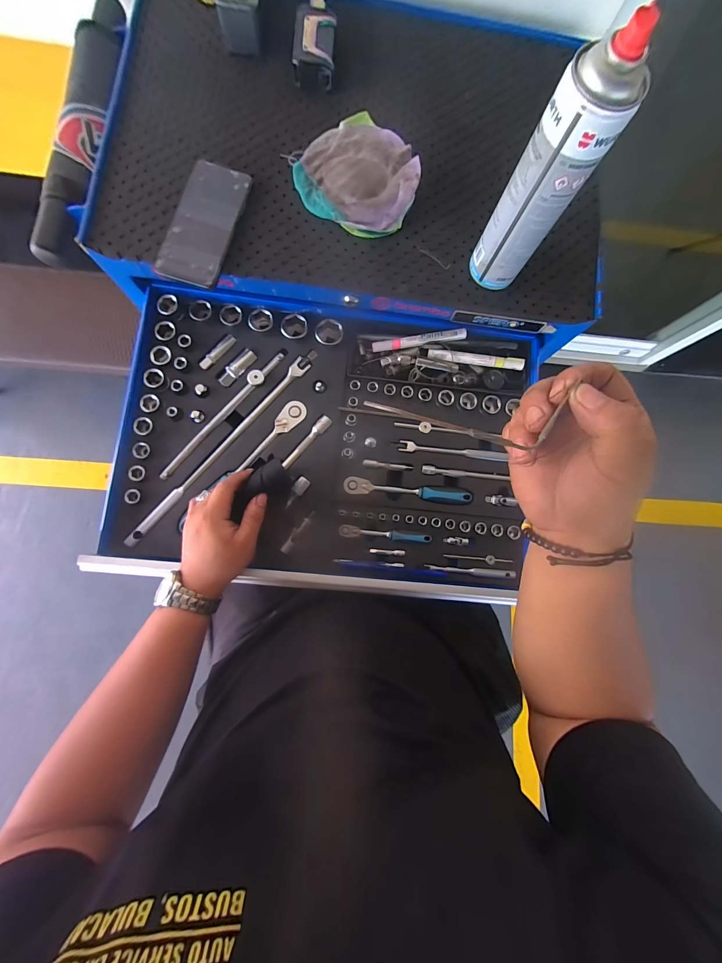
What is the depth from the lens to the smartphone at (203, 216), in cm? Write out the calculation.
Opposite edges: (224, 167), (182, 282)
Physical size parallel to the image plane ≈ 15.2 cm
Size in the image = √((224 - 182)² + (282 - 167)²) = 122 px
Focal length ≈ 330 px
Depth = focal length · physical size / size in the image = 330 · 15.2 / 122 = 41.1 cm
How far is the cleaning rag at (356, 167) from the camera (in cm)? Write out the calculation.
Opposite edges: (294, 158), (396, 231)
Physical size parallel to the image plane ≈ 16.5 cm
Size in the image = √((396 - 294)² + (231 - 158)²) = 125 px
Depth = focal length · physical size / size in the image = 330 · 16.5 / 125 = 43.6 cm
